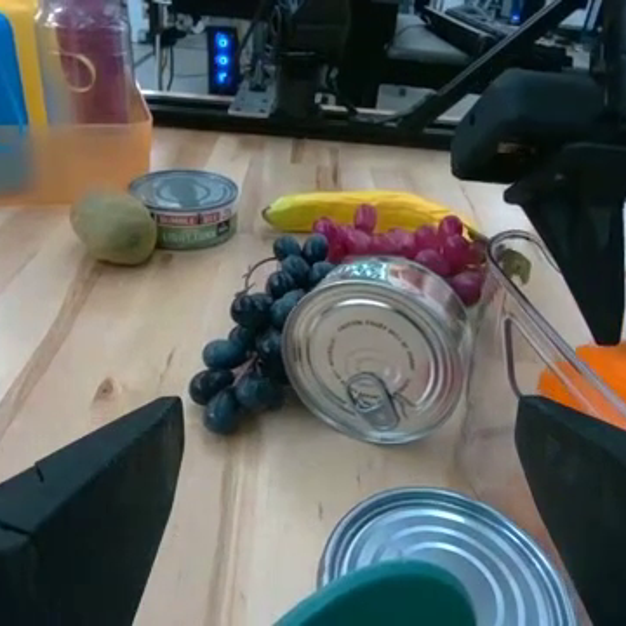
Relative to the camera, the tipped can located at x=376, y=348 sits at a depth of 249 mm.
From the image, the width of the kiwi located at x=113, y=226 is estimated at 58 mm.
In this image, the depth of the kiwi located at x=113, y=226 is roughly 380 mm.
